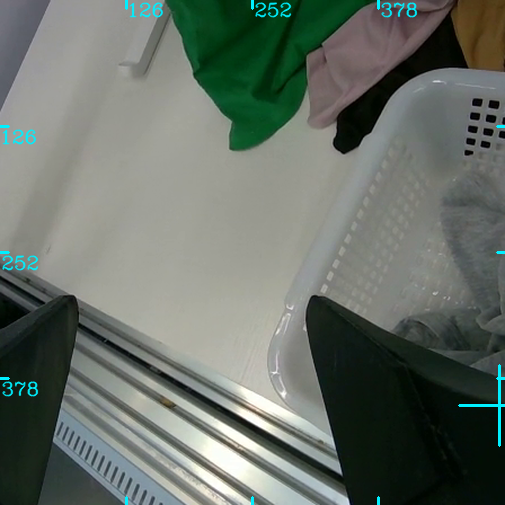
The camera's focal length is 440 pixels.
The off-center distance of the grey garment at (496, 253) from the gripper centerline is 230 millimeters right.
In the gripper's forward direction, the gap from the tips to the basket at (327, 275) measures 111 millimeters.
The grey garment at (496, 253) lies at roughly 331 millimeters from the camera.
